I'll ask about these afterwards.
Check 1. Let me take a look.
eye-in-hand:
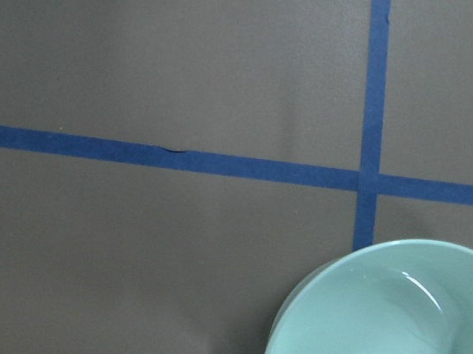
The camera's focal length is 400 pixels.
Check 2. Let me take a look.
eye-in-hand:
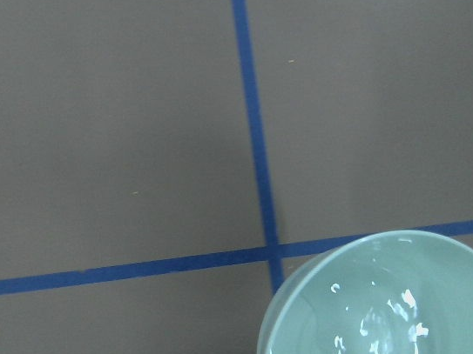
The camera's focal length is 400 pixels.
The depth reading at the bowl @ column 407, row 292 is 227 mm.
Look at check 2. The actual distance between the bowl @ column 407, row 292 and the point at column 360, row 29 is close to 188 mm.
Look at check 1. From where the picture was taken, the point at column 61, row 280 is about 184 mm away.
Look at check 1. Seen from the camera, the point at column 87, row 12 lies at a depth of 190 mm.
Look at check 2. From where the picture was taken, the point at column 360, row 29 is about 298 mm away.
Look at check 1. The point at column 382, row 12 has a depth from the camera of 201 mm.
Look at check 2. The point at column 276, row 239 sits 292 mm from the camera.
